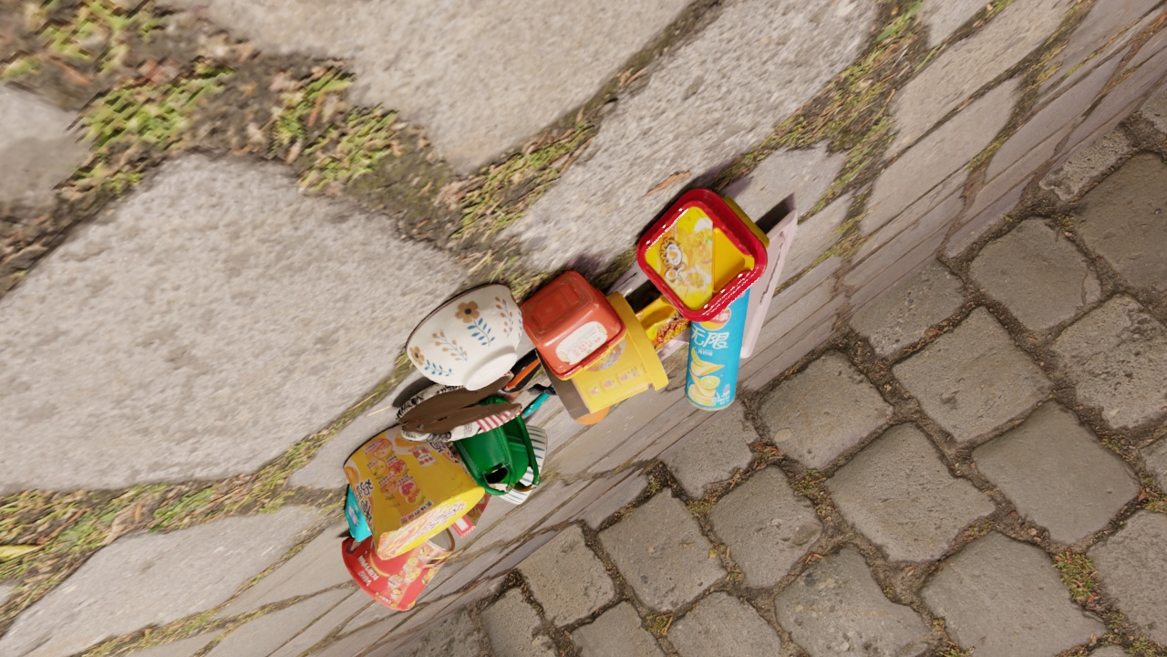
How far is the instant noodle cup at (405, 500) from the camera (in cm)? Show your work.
Opposite edges: (379, 558), (483, 488)
Actual size parallel to the image plane ≈ 14.2 cm
Size in pixels = √((483 - 379)² + (558 - 488)²) = 125 px
Focal length ≈ 840 px
Distance = focal length × actual size / size in pixels = 840 × 14.2 / 125 = 95.4 cm
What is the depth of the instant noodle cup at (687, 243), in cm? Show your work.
Opposite edges: (665, 212), (741, 295)
Actual size parallel to the image plane ≈ 12.1 cm
Size in pixels = √((741 - 665)² + (295 - 212)²) = 113 px
Distance = focal length × actual size / size in pixels = 840 × 12.1 / 113 = 89.9 cm
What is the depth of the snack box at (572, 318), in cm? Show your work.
Opposite edges: (543, 286), (595, 360)
Actual size parallel to the image plane ≈ 9.2 cm
Size in pixels = √((595 - 543)² + (360 - 286)²) = 90 px
Distance = focal length × actual size / size in pixels = 840 × 9.2 / 90 = 85.9 cm
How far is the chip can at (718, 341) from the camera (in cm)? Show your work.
Opposite edges: (735, 299), (718, 410)
Actual size parallel to the image plane ≈ 14.2 cm
Size in pixels = √((735 - 718)² + (410 - 299)²) = 112 px
Distance = focal length × actual size / size in pixels = 840 × 14.2 / 112 = 106.5 cm
